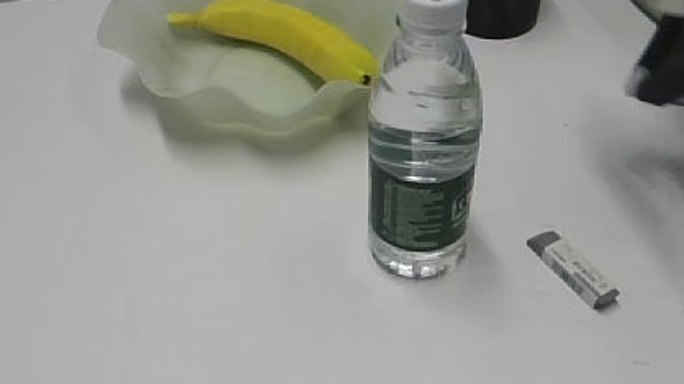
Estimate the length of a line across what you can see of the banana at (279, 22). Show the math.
Real span ≈ 3.5 cm
Edge pixels: (270, 50), (287, 4)
Apparent span = √((287 - 270)² + (50 - 4)²) = 49 px
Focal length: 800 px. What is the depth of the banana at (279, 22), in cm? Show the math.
Distance = focal length × real span / apparent span = 800 × 3.5 / 49 = 57.1 cm
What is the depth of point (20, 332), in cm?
42.9
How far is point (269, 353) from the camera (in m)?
0.428
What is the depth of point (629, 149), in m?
0.557
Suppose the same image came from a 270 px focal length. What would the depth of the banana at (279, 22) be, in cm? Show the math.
Distance = focal length × real span / apparent span = 270 × 3.5 / 49 = 19.3 cm
